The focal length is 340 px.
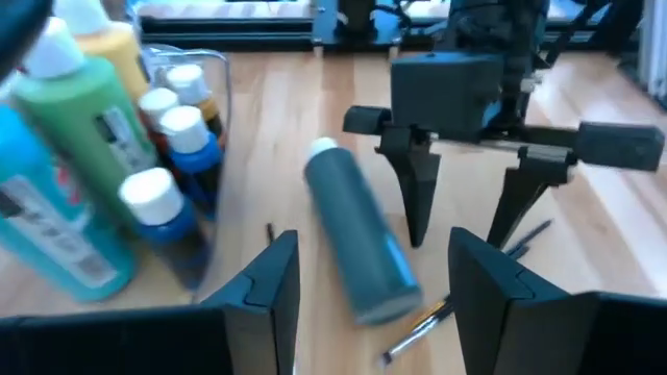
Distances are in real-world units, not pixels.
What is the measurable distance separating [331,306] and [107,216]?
0.561 feet

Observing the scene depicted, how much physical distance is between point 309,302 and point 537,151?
0.177 meters

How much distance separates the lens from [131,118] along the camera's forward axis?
0.222 m

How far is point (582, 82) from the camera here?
43.0cm

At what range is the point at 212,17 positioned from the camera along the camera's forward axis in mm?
560

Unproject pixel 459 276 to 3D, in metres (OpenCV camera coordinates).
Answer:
(0.033, 0.023, 0.089)

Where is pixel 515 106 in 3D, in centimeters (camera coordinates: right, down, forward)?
(10.5, -4.9, 19.5)

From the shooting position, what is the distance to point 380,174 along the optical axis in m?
0.329

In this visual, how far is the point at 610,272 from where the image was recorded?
25.8 centimetres

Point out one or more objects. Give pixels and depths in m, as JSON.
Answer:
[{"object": "dark teal paint bottle", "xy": [359, 245], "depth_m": 0.227}]

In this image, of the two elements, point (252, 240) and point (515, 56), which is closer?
point (515, 56)

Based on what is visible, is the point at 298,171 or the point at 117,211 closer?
the point at 117,211

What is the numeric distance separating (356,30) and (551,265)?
1.254 ft

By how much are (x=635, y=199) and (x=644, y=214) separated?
0.016 metres

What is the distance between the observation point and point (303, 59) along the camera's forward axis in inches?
18.69

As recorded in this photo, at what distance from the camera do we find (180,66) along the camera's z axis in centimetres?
27.0

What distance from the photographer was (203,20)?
525mm

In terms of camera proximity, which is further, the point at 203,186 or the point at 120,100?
the point at 203,186
